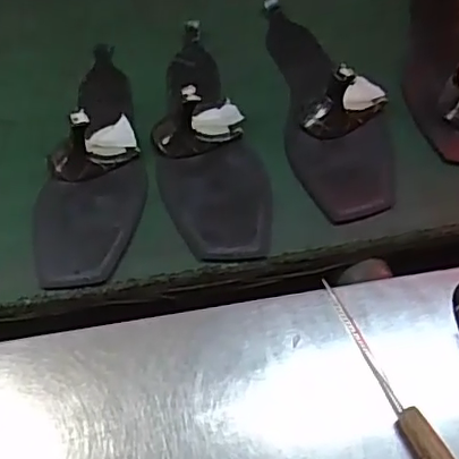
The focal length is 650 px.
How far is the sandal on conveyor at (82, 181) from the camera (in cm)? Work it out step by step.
Opposite edges: (112, 48), (43, 288)
Physical size ≈ 20.5 cm
Size in pixels = √((112 − 43)² + (288 − 48)²) = 250 px
Distance = focal length × physical size / size in pixels = 650 × 20.5 / 250 = 53.3 cm
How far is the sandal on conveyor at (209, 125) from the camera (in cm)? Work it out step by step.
Opposite edges: (174, 54), (259, 259)
Physical size ≈ 18.4 cm
Size in pixels = √((259 − 174)² + (259 − 54)²) = 222 px
Distance = focal length × physical size / size in pixels = 650 × 18.4 / 222 = 53.9 cm
